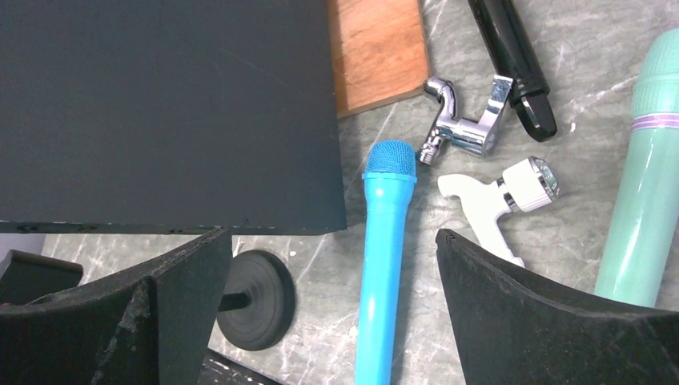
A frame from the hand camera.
From where the picture was taken, the mint microphone at (650,192) is about 222 millimetres away.
Checking point (183,39) against point (576,297), the one with less depth is point (576,297).
In this image, the depth of point (570,268) is roughly 264 millimetres.
Point (150,49) sits 243 millimetres from the camera.
In this image, the depth of point (355,119) is roughly 377 millimetres.
Looking at point (609,179) and point (357,299), the one further back is point (357,299).
